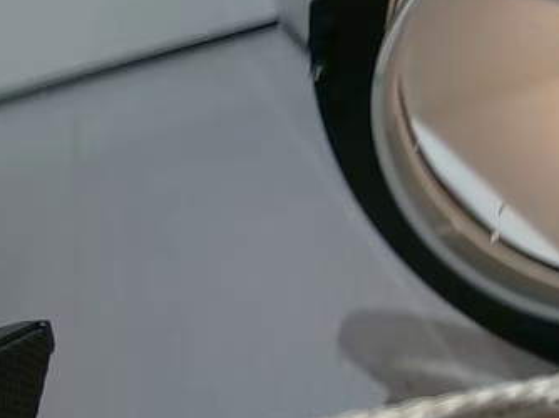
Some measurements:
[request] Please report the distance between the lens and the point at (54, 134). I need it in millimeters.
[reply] That's 1548 mm.
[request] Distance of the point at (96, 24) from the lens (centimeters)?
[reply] Close to 173.5 cm.
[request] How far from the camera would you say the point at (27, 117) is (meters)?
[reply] Somewhere near 1.650 m.
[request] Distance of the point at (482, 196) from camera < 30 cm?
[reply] No.
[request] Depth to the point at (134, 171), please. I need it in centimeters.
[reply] Maybe 133.6 cm.
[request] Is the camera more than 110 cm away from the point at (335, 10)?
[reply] No.
